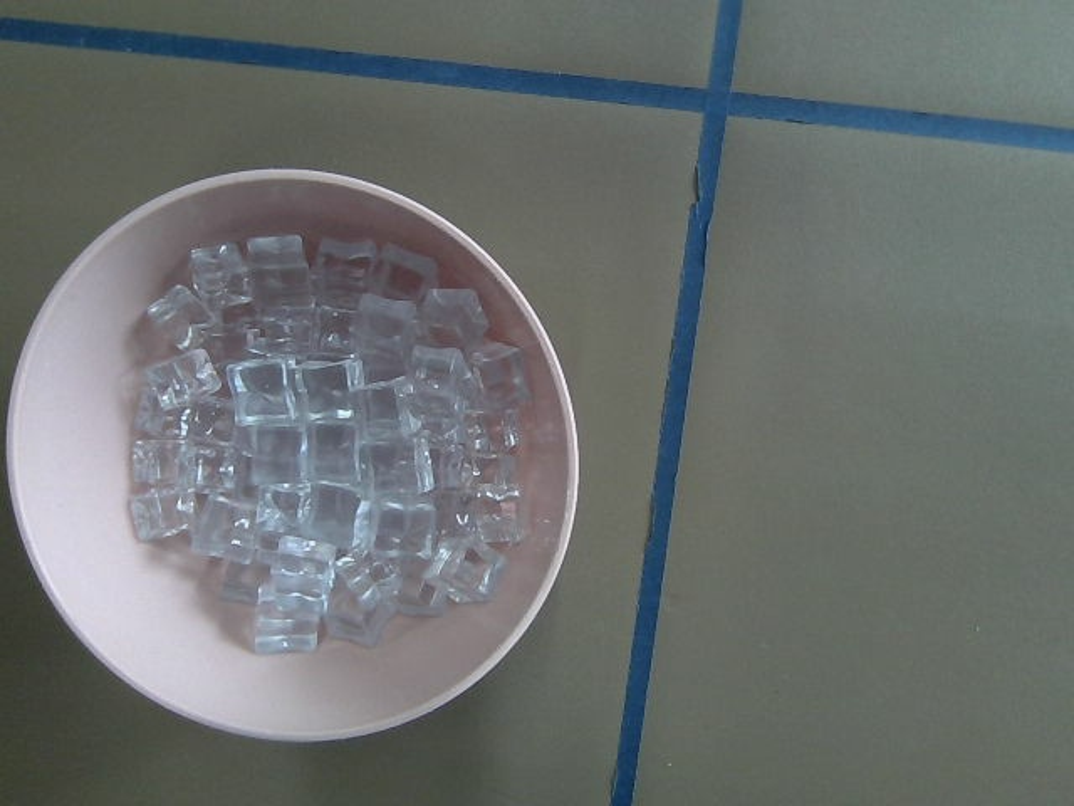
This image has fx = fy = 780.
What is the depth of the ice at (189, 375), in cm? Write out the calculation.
Real size ~ 2.7 cm
Edge pixels: (154, 392), (212, 365)
Apparent size = sqrt((212 - 154)**2 + (392 - 365)**2) = 64 px
Distance from the camera = focal length * real size / apparent size = 780 * 2.7 / 64 = 32.9 cm
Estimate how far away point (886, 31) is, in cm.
33.9
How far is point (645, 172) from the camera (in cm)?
35.0
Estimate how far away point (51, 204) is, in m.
0.36
